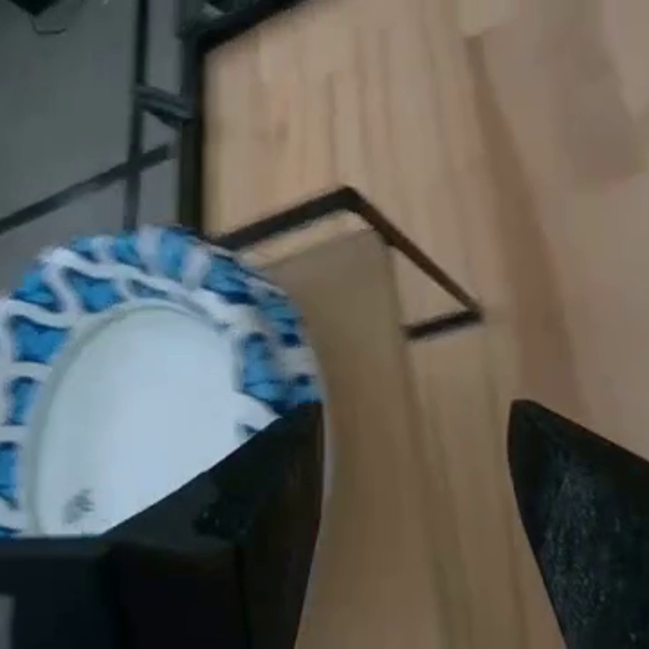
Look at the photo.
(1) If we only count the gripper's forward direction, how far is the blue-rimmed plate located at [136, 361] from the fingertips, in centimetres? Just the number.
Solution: 14
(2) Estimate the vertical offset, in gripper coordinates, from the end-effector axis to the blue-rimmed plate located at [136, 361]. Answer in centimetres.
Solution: down by 4
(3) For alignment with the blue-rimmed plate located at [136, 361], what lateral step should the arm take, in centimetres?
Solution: left by 11
